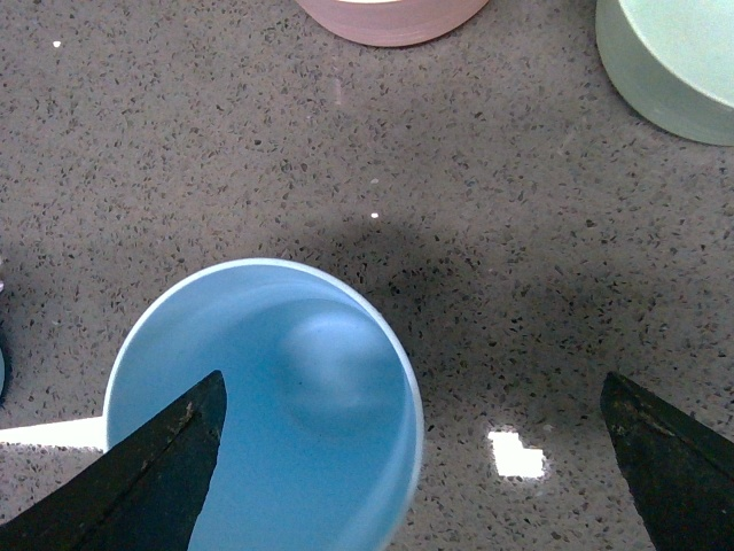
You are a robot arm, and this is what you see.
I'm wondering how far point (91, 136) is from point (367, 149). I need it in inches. 5.1
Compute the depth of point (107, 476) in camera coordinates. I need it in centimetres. 6.7
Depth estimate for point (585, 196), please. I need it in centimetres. 17.5
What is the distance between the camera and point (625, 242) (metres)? 0.171
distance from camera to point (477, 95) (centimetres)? 18.5
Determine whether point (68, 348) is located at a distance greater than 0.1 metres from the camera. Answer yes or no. Yes.
